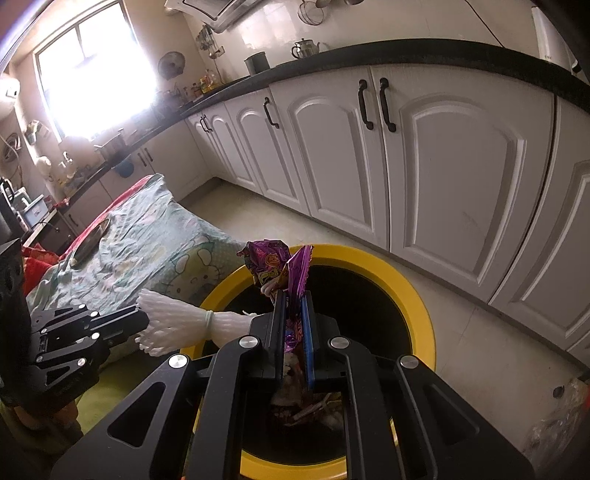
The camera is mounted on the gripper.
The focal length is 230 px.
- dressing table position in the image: can't see any dressing table
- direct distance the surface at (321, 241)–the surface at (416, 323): 33.6 inches
